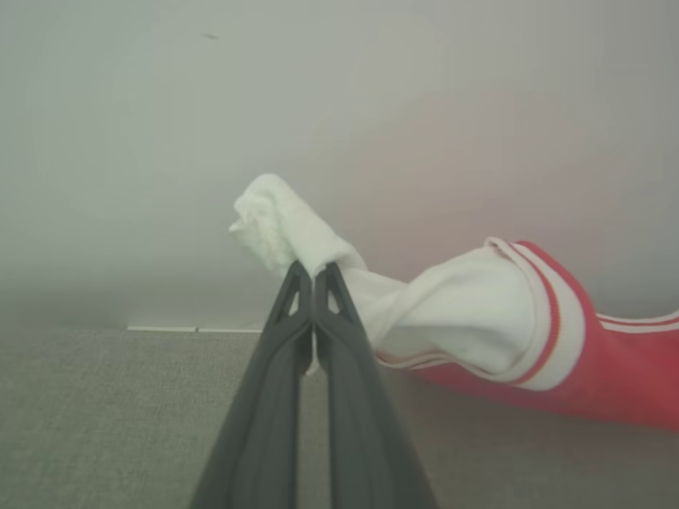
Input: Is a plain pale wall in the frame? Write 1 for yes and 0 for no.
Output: 1
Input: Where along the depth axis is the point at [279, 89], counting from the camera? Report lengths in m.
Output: 0.284 m.
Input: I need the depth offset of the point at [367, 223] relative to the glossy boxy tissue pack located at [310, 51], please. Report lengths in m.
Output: Not found.
